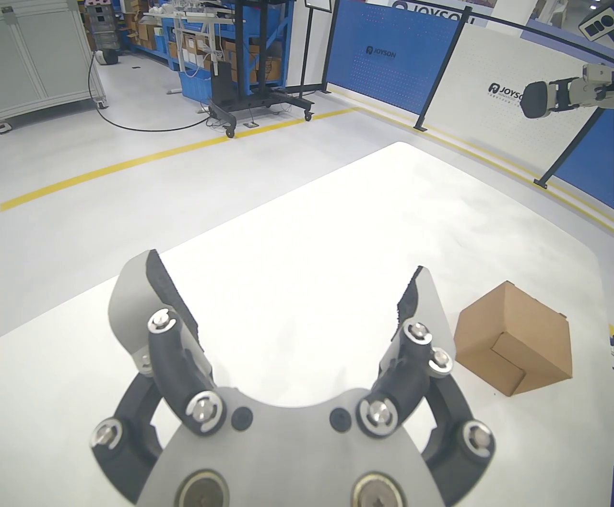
Input: What is the distance between the camera and the spot at <111, 218>? Answer in mm. Tell me briefly.
Output: 1160 mm, roughly.
Input: Camera-to-spot at <462, 102> range? Answer in mm. Tell me briefly.
Output: 2312 mm.
Input: Depth-wise, how much farther is the spot at <332, 317> than the spot at <115, 371>? Answer in mm. Tell me briefly.
Output: It's 76 mm farther away.
Input: Can you estimate how far the spot at <428, 224> is from the spot at <462, 102>? Answer in mm. Tell me briefly.
Output: Close to 2891 mm.
Input: Depth reading at the spot at <384, 330>? Answer in mm. Tell me briefly.
Output: Maybe 285 mm.
Input: Is the spot at <428, 224> further away from the camera than the spot at <315, 299>? (Y/N)
Output: Y.
Input: The spot at <115, 371> and the spot at <384, 330>: distance? Answer in mm. Tell me briefly.
Output: It comes to 294 mm.
